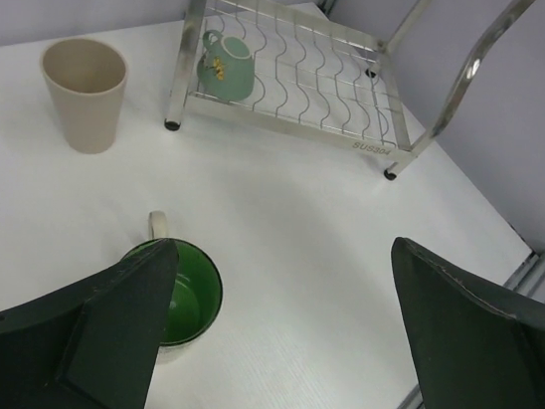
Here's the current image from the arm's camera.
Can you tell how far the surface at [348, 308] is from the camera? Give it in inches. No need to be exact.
21 in
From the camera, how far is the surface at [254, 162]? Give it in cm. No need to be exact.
60 cm
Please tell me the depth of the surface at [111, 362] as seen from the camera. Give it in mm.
97 mm
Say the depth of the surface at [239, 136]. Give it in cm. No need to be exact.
61 cm
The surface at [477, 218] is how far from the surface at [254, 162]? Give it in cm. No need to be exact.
44 cm
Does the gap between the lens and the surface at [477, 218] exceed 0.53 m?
yes
